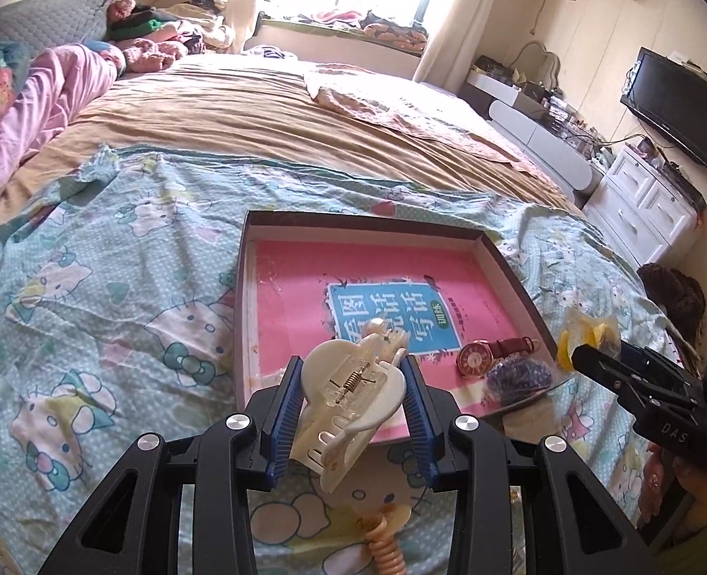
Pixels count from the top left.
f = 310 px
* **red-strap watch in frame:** 1
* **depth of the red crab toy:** No red crab toy in this image
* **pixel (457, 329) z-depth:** 29.7 cm
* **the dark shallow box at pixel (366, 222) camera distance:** 33.4 cm
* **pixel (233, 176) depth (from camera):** 39.3 cm
